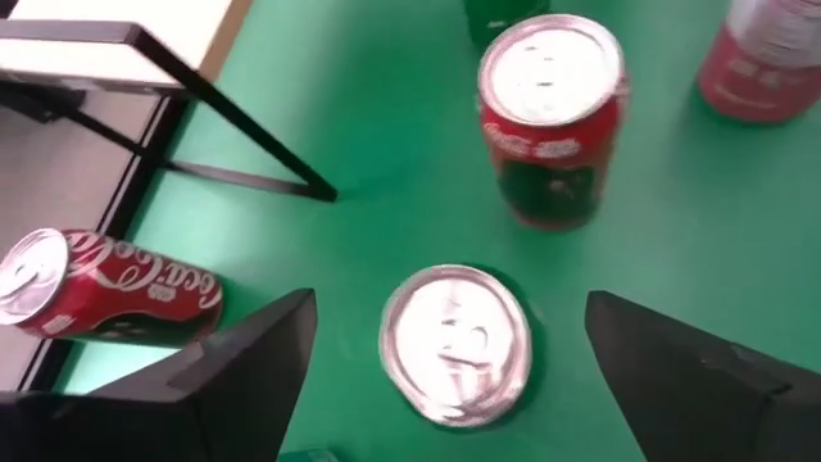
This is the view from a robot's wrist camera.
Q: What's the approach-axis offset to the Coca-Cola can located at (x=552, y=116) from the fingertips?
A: 72mm.
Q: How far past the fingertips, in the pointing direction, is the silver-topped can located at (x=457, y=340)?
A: 30mm.
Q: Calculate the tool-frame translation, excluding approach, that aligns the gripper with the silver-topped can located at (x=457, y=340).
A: Right 5mm, down 31mm.
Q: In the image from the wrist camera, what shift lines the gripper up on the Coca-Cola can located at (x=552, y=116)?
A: Right 44mm, up 44mm.
